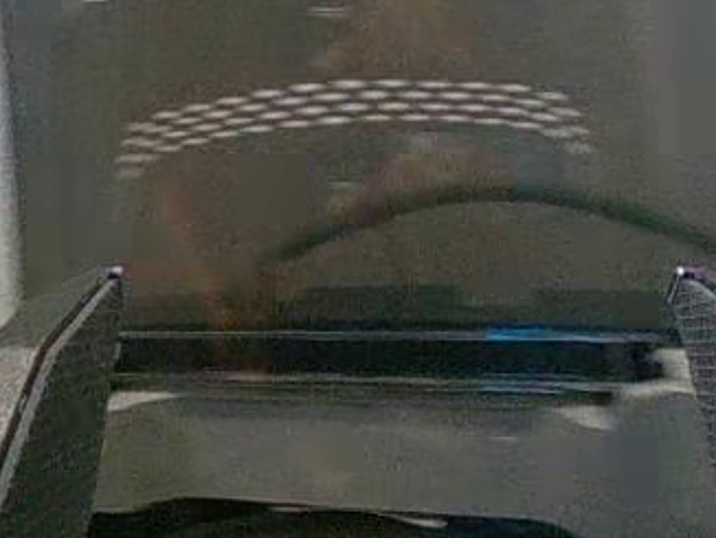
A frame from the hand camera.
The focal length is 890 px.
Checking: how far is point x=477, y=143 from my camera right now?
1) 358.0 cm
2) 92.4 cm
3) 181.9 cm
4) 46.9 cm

4

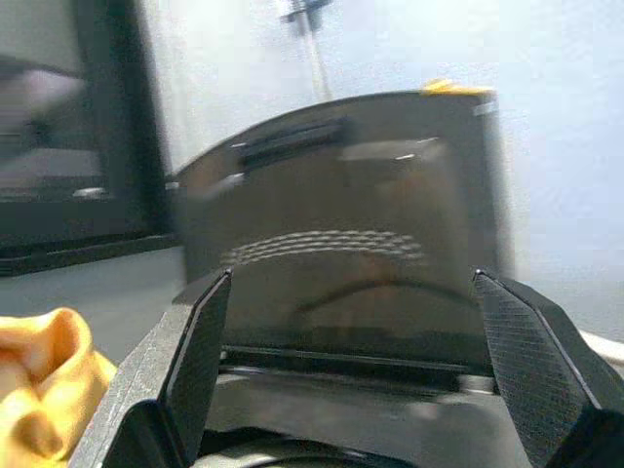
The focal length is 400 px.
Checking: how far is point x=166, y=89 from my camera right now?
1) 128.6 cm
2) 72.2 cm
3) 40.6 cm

2

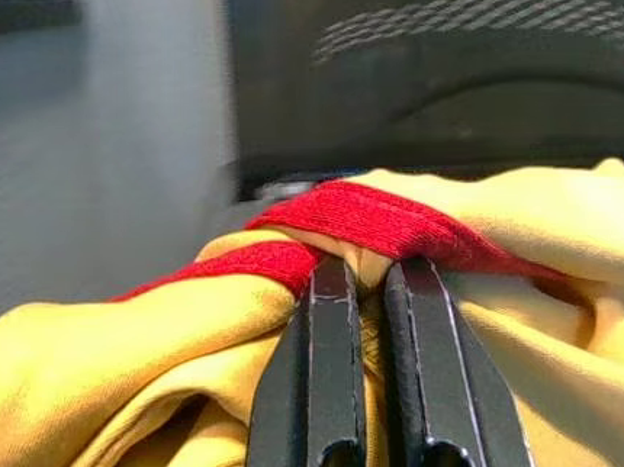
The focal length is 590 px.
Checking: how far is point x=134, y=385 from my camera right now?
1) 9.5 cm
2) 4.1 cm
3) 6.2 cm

1

